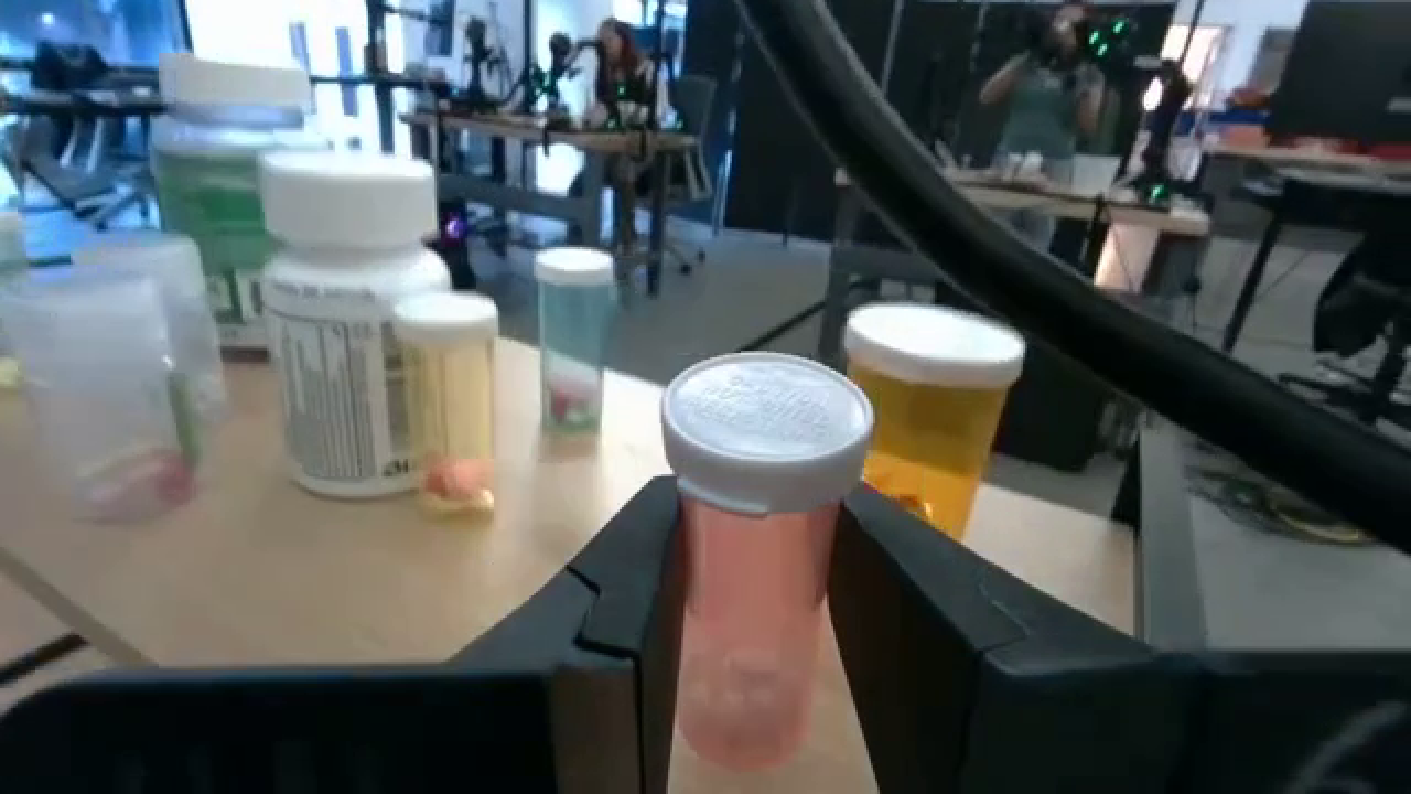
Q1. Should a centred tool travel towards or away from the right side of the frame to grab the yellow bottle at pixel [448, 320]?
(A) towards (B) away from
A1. (B) away from

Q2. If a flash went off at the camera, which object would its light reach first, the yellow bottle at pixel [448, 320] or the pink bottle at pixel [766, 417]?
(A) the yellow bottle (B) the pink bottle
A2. (B) the pink bottle

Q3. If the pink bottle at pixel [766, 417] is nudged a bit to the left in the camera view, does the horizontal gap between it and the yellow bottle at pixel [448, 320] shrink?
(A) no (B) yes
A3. (B) yes

